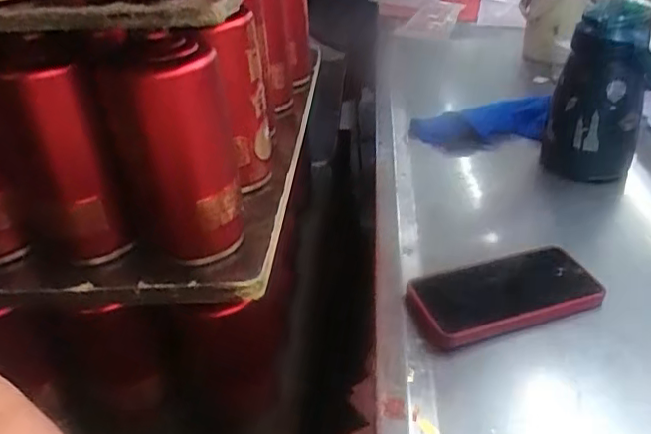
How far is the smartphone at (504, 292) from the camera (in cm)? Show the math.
Opposite edges: (414, 320), (593, 276)
True size across the view ≈ 16.5 cm
Size in the image = √((593 - 414)² + (320 - 276)²) = 184 px
Focal length ≈ 600 px
Depth = focal length × true size / size in the image = 600 × 16.5 / 184 = 53.8 cm
